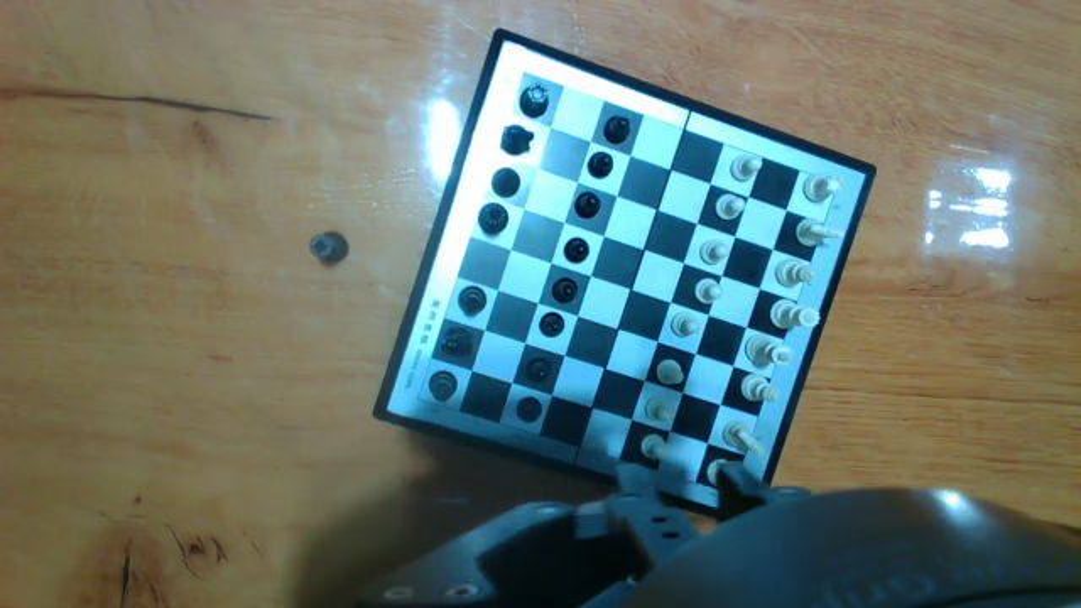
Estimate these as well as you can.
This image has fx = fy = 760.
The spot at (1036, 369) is 0 cm above the table.
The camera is 42 cm above the table.
